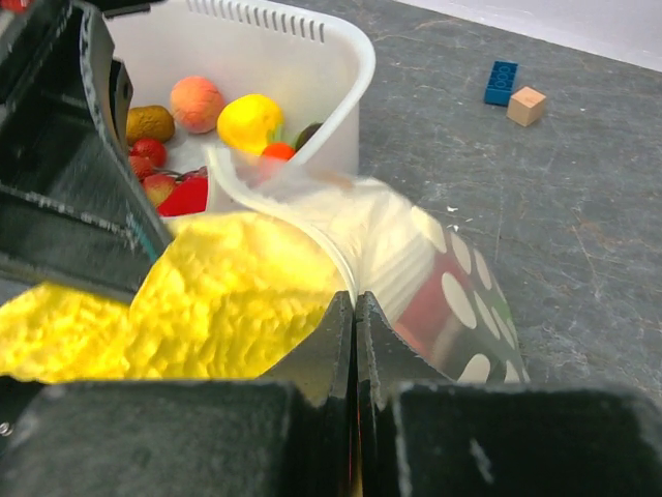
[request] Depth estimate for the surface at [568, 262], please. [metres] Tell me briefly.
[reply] Relative to the camera, the surface at [568, 262] sits at a depth of 0.410 metres.
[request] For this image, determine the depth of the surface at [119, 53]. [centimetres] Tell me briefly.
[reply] The surface at [119, 53] has a depth from the camera of 51.6 centimetres.
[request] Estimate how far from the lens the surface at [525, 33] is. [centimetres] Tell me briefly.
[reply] From the lens, the surface at [525, 33] is about 63.9 centimetres away.
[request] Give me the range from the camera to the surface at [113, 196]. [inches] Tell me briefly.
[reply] The surface at [113, 196] is at a depth of 6.6 inches.
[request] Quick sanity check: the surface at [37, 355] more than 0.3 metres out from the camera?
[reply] No
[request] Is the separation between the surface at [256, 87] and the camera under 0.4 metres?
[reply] No
